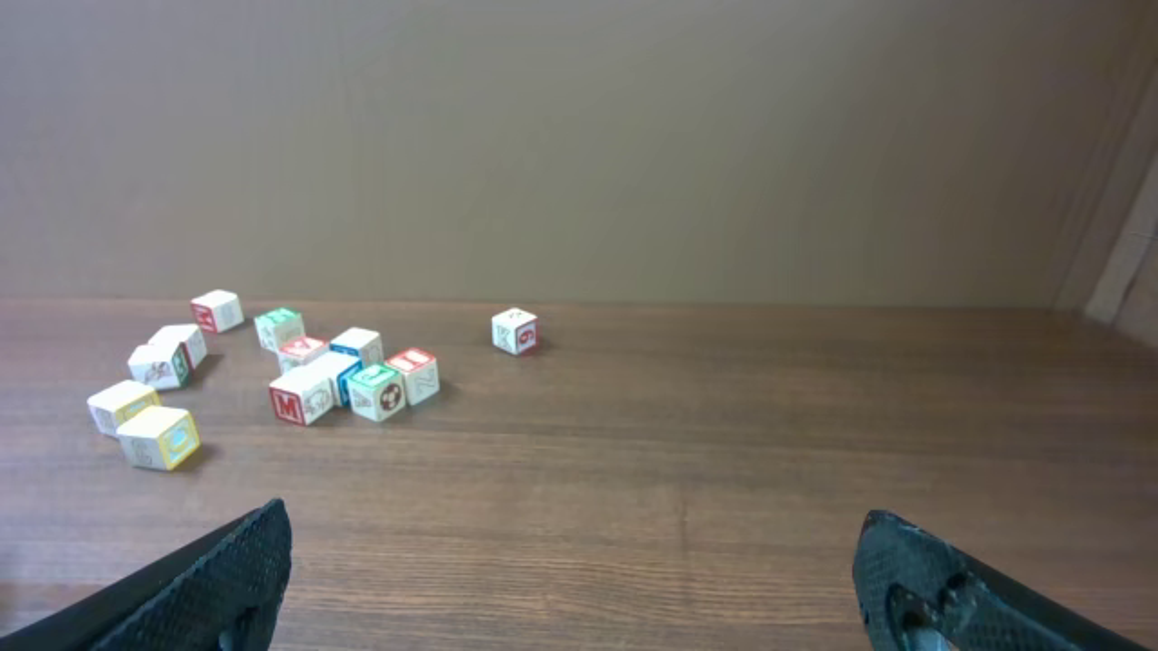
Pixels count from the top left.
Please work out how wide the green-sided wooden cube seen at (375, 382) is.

1.4 inches

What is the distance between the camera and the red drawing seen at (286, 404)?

16.8 inches

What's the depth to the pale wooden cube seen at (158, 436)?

14.7 inches

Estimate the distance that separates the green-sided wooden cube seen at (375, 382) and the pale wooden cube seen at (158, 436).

5.4 inches

